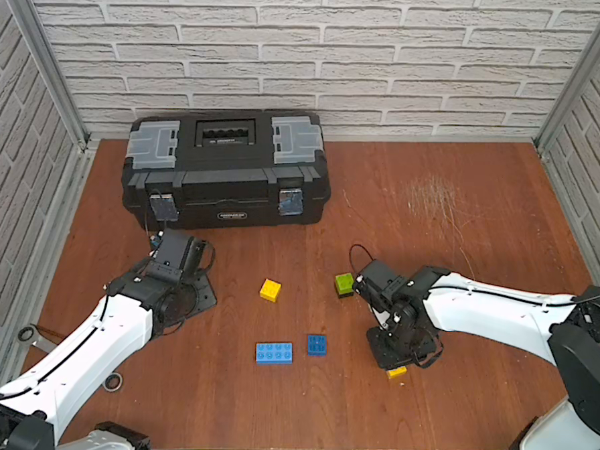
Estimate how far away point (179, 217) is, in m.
0.993
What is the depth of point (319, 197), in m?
0.968
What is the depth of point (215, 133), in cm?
100.6
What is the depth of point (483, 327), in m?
0.572
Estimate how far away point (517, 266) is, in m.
1.008
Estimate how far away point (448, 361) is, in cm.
88.0
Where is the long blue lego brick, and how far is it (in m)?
(268, 353), 0.872 m
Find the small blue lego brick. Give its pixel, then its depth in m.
(317, 345), 0.882 m
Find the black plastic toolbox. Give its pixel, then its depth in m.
(221, 170), 0.934 m
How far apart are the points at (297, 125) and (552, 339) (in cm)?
64.6
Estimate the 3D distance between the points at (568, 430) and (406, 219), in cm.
56.7
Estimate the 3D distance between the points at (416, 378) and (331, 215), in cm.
37.5
